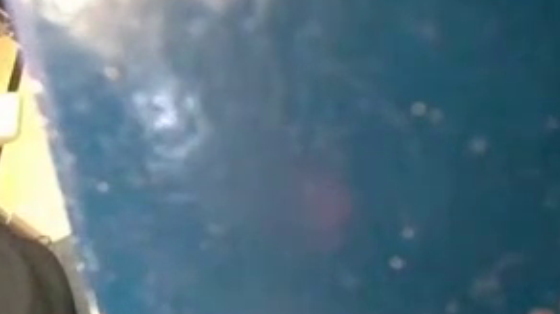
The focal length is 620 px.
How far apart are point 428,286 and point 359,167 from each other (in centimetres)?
1.2

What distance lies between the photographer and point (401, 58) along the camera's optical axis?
0.149 feet

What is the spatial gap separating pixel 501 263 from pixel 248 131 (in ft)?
0.076

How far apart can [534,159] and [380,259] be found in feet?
0.049

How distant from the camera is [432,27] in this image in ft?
0.145

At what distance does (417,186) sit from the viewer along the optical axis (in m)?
0.048

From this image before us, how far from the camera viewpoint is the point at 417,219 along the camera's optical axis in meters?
0.049

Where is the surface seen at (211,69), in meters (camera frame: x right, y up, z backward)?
(-0.005, 0.007, -0.050)

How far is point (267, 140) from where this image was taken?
0.051 metres

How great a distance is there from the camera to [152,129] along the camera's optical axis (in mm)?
53

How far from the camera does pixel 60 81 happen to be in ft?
0.179

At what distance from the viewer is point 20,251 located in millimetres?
835

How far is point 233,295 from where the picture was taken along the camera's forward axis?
56 mm

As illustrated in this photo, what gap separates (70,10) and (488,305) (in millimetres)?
41

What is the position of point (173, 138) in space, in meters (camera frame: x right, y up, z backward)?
(-0.008, 0.001, -0.053)

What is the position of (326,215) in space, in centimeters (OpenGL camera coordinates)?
(0.4, -0.5, -5.1)

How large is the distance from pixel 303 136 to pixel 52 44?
0.022 m
